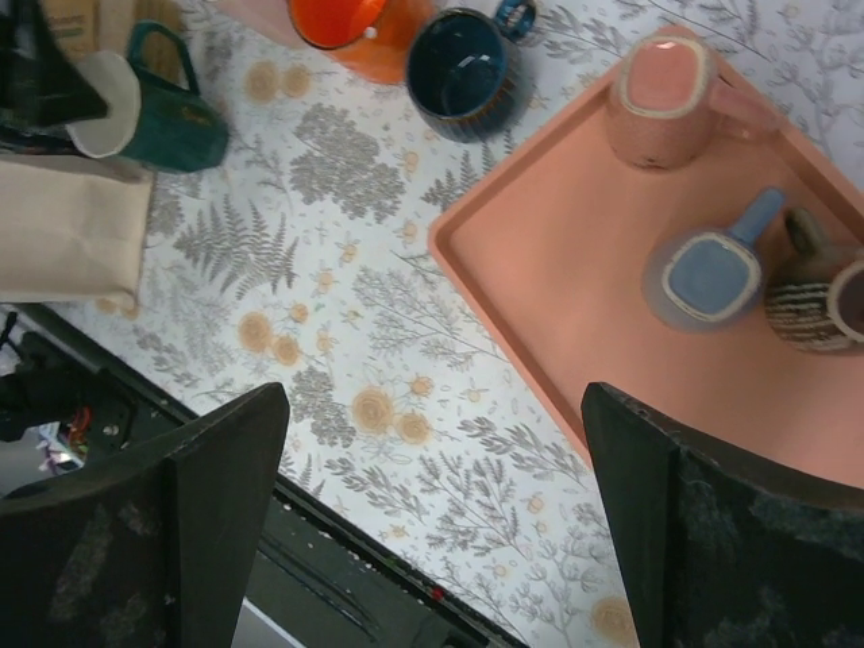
### Left/right offset of the pink tray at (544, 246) with respect to the end effector? Answer in a sentence.
The arm's lateral step to align the jaws with the pink tray is 8.3 centimetres to the right.

### Determine the left-right offset of the dark teal mug at (159, 124) from the fingertips. Answer in a sentence.
Taken left-right from the claw, the dark teal mug at (159, 124) is located 22.5 centimetres to the left.

### How far does the arm still need to advance before the fingertips are even with the pink tray? Answer in a sentence.
Looking down the gripper's axis, the fingertips are behind the pink tray by 22.0 centimetres.

### What direction, left or right, puts the gripper in line with the blue mug at (469, 88)? Answer in a sentence.
To center on the blue mug at (469, 88), the arm must translate right.

